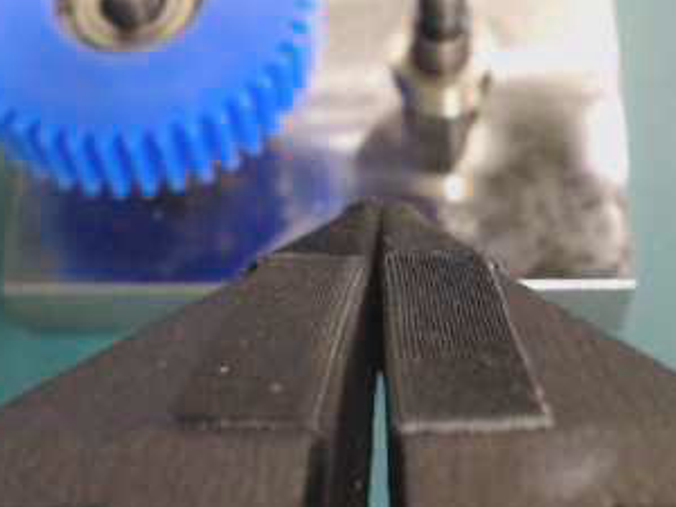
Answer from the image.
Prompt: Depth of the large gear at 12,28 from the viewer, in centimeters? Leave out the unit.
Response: 31.6

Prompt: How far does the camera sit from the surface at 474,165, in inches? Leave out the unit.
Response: 13.7

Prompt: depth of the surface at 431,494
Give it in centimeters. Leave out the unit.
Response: 8.6

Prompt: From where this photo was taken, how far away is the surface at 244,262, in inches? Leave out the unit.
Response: 13.4

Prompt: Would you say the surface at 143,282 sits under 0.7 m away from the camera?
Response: Yes.

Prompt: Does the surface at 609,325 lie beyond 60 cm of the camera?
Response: No.

